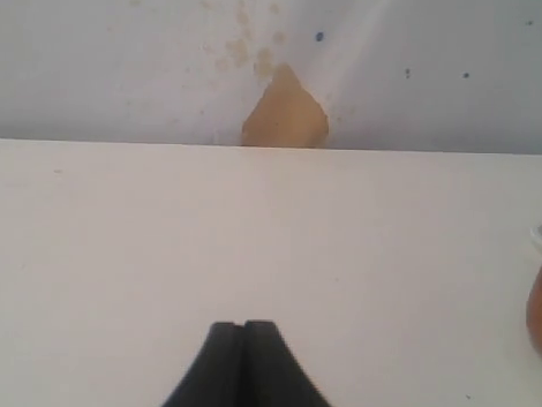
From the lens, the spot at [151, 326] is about 42 cm away.
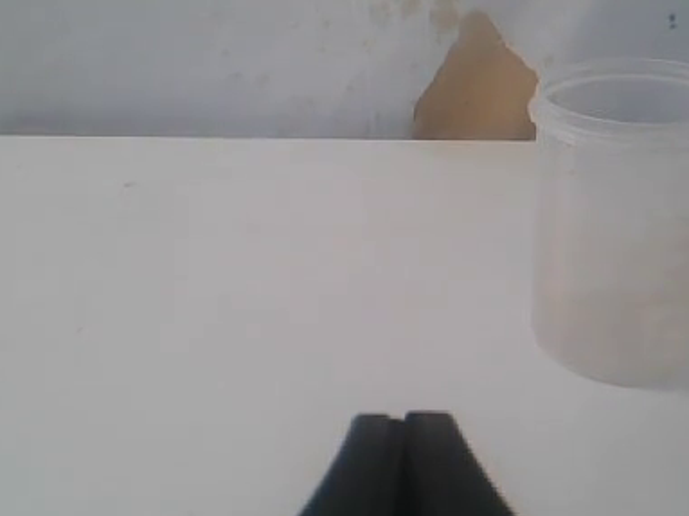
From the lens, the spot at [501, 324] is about 49 cm away.
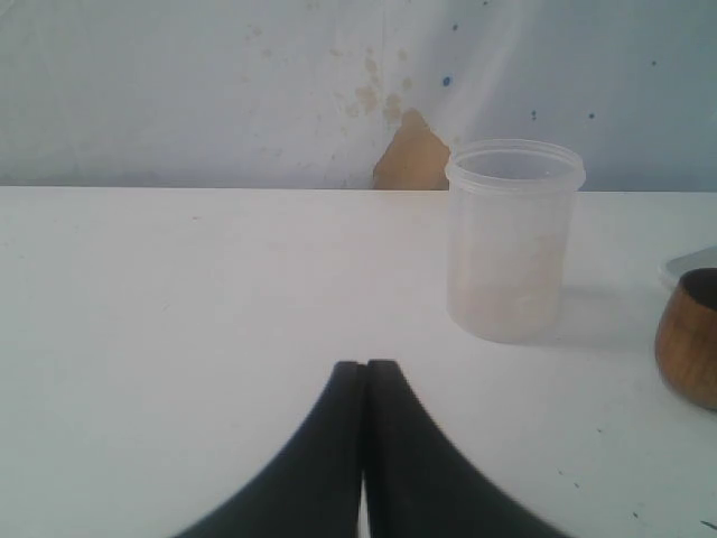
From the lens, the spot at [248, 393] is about 40 cm away.
